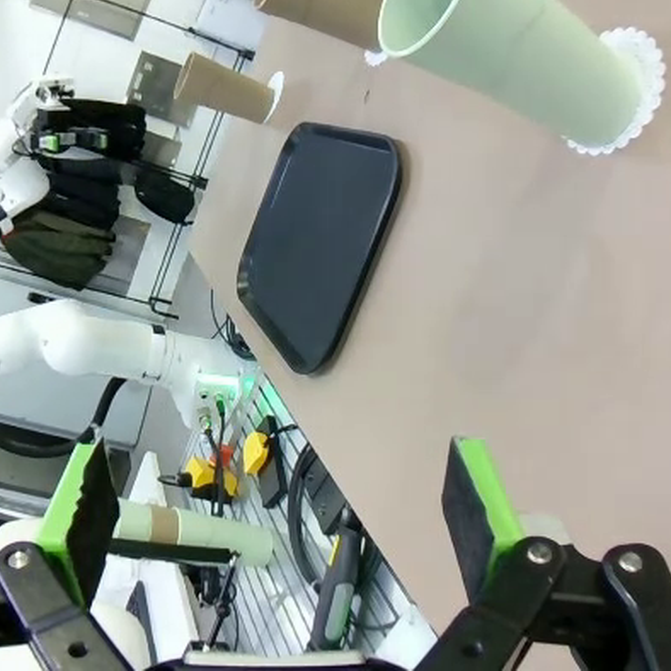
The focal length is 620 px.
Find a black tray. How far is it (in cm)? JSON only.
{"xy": [334, 186], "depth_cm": 71.2}
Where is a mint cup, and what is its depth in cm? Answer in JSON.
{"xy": [467, 16], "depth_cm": 27.6}
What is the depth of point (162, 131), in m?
4.304
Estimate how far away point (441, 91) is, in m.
0.553
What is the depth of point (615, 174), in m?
0.343
